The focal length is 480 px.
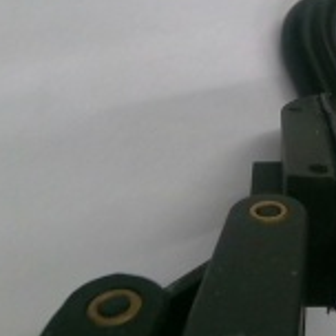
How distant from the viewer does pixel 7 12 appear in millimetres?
108

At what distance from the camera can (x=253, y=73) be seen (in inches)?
4.43

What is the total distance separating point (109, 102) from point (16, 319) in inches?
1.75

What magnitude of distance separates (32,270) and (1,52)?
0.044 m

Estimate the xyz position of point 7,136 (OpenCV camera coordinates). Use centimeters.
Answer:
(-3.0, -0.7, 10.2)

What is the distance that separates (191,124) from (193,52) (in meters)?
0.018

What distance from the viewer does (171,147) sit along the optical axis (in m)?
0.107

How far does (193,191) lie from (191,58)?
3.1 centimetres

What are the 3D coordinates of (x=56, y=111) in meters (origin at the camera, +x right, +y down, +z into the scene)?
(-0.022, -0.012, 0.104)

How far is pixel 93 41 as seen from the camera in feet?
0.356

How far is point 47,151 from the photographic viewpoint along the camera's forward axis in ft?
0.337

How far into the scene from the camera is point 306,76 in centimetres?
10.3

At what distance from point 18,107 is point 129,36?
2.8cm

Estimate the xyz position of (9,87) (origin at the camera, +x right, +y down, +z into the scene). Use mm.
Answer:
(-31, -17, 104)

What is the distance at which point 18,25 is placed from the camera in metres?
0.107

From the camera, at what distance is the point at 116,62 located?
108 millimetres

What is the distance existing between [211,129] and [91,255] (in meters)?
0.036

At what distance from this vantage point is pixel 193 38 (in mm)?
112
